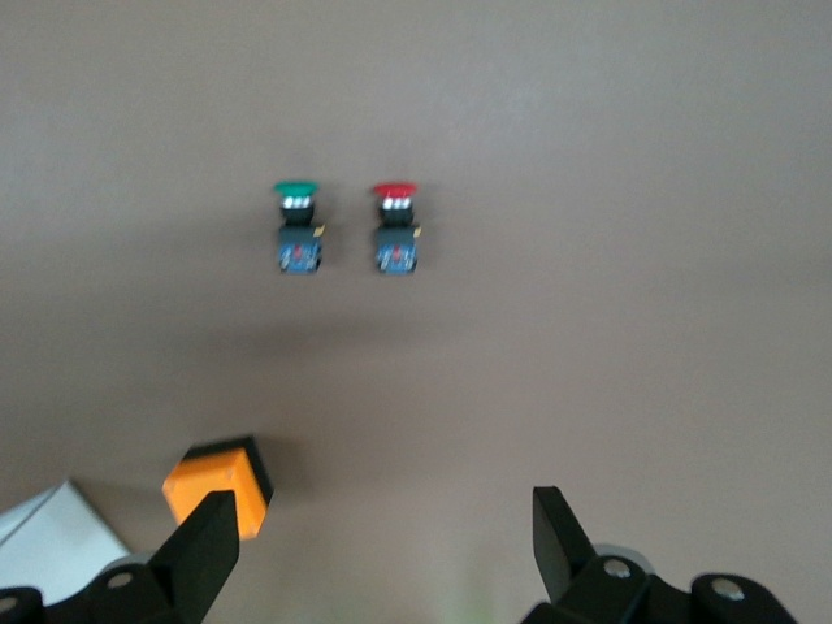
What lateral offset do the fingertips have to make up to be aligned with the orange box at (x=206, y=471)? Left 7.5 inches.
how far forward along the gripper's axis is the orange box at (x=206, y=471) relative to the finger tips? 12.0 inches.
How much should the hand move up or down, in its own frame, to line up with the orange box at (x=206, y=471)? Down 5.0 inches.
